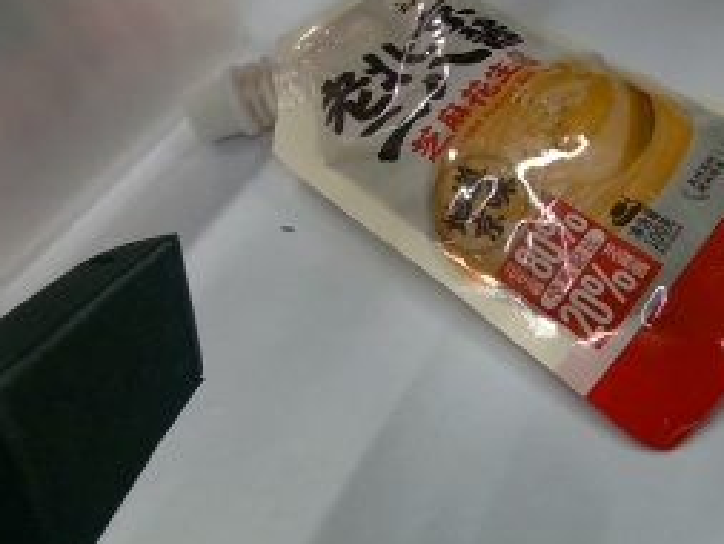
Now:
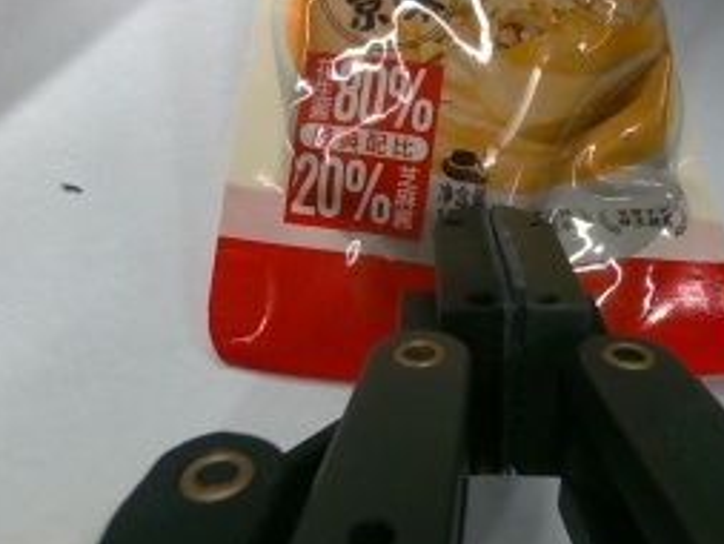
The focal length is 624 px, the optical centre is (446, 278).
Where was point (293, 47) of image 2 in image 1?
moved
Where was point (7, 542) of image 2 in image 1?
[266, 443]
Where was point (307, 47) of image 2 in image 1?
moved
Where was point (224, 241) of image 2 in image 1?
moved
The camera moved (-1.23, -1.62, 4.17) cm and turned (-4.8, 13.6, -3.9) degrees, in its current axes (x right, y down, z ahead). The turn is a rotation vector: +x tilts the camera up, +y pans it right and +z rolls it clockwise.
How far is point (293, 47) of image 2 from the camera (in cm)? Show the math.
Match in image 1: it moved, so can't triangulate
Depth by eye ~ 11.4 cm
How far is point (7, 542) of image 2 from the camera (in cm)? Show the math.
Match in image 1: (266, 443)
Lens distortion: small
Corrected for the turn = (266, 443) rotated by (4.8, -13.6, 3.9) degrees = (85, 383)
Disparity in y = 383 - 542 = -159 px
Pixels from centre = 383 - 278 = 105 px
Depth = (focal length * move down - pixels from centre * move ahead) / disparity = (624 * (-1.62) - 105 * 4.17) / (-159) = (-1010.88 - 437.85) / (-159) = -1448.73 / (-159) = 9.1 cm
